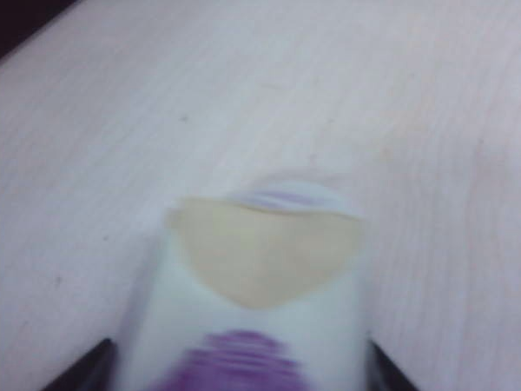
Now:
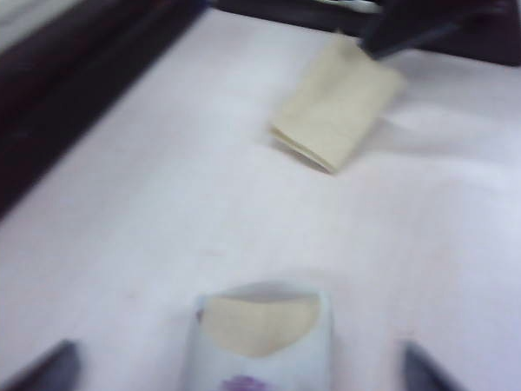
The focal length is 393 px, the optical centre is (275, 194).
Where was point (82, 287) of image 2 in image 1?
[122, 102]
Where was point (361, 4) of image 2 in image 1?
out of view
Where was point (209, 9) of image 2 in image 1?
out of view
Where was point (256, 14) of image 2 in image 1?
out of view
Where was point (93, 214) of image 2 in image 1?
[129, 36]
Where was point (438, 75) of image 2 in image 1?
out of view
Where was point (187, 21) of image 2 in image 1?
out of view
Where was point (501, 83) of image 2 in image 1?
out of view
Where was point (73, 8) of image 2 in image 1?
out of view
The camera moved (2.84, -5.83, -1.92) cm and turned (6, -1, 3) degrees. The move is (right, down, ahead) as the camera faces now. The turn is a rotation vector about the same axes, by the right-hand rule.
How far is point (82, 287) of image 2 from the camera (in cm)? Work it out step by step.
Match in image 1: (122, 102)
Lens distortion: small
Corrected for the turn = (122, 102) rotated by (-6, 1, -3) degrees = (129, 153)
Shift in y = 153 - 287 = -134 px
Pixels from centre = 153 - 194 = -41 px
Depth = (focal length * move down - pixels from centre * move ahead) / shift = (393 * (-5.83) - (-41) * (-1.92)) / (-134) = (-2291.19 - 78.72) / (-134) = -2369.91 / (-134) = 17.7 cm
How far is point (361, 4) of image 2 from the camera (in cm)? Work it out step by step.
Match in image 1: out of view, so can't triangulate
Depth ~ 34.2 cm
